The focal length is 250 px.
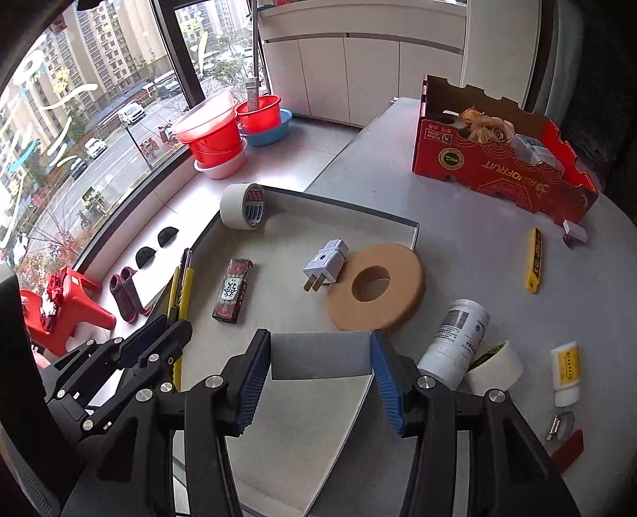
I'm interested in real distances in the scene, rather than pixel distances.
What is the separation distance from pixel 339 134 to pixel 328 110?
17.0 centimetres

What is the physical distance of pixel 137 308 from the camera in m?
0.83

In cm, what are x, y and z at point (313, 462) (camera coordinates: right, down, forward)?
(-0.6, 15.3, 15.4)

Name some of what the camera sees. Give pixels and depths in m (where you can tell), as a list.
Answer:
- worktop (458, 223): 0.255 m
- red box (502, 171): 0.230 m
- white bottle (456, 342): 0.157 m
- small tape roll (496, 366): 0.135 m
- white plug adapter (325, 265): 0.202 m
- tan ring (376, 286)

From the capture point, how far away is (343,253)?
218 millimetres

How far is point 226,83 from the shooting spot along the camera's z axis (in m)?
1.14

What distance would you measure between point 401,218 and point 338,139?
4.131ft

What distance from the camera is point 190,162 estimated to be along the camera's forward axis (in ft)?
3.99

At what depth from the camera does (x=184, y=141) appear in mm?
957

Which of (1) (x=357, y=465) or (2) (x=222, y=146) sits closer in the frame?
(1) (x=357, y=465)

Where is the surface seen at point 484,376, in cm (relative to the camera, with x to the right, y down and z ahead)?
(11.9, 7.6, 13.9)

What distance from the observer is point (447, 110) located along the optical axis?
365mm

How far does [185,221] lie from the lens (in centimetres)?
109.2

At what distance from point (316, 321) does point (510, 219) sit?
0.924 ft

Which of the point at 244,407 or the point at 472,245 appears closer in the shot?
the point at 244,407

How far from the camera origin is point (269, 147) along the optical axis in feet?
4.29

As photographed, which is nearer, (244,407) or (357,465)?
(244,407)

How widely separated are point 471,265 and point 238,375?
244 mm
